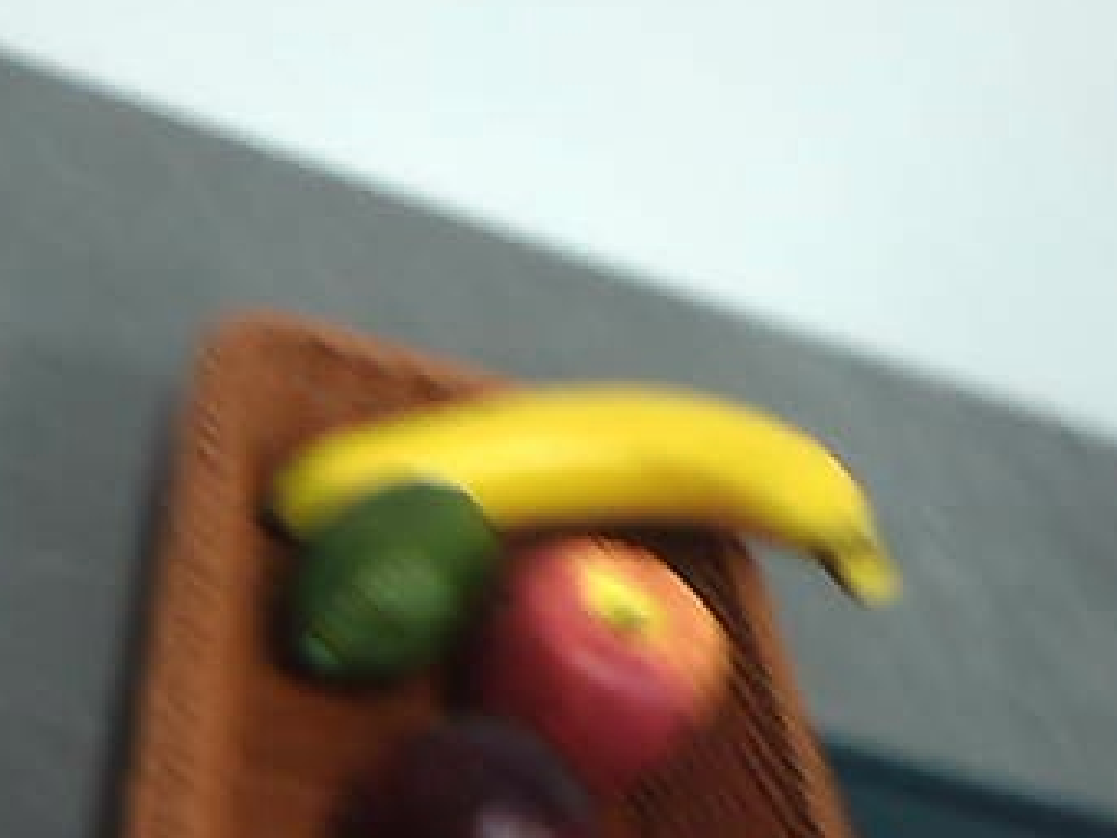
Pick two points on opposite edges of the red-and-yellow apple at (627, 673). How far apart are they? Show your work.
True span ≈ 6.5 cm
Edge pixels: (505, 583), (695, 724)
Apparent span = √((695 - 505)² + (724 - 583)²) = 237 px
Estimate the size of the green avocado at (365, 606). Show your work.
True span ≈ 7.2 cm
Edge pixels: (306, 666), (471, 501)
Apparent span = √((471 - 306)² + (666 - 501)²) = 233 px
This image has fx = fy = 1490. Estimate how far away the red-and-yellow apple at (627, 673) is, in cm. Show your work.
Depth = focal length × true span / apparent span = 1490 × 6.5 / 237 = 40.9 cm
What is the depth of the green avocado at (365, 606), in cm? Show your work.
Depth = focal length × true span / apparent span = 1490 × 7.2 / 233 = 46.0 cm
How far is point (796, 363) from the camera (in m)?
0.801
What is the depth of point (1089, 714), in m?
0.631
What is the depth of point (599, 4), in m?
0.719
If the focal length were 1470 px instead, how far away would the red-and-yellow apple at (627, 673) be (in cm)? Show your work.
Depth = focal length × true span / apparent span = 1470 × 6.5 / 237 = 40.3 cm
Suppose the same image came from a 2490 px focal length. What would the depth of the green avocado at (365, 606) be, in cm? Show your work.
Depth = focal length × true span / apparent span = 2490 × 7.2 / 233 = 76.9 cm
